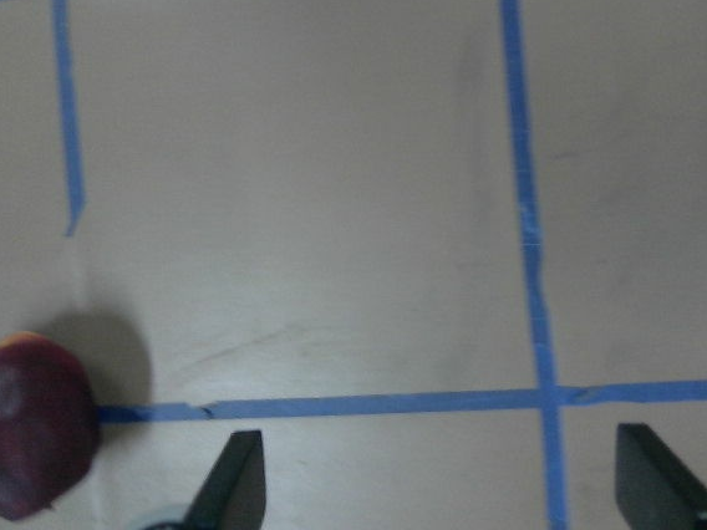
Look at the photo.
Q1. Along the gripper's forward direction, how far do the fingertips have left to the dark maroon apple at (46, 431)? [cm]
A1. Roughly 11.6 centimeters.

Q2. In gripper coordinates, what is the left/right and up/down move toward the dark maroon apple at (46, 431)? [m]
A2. It's 0.182 meters left and 0.053 meters down.

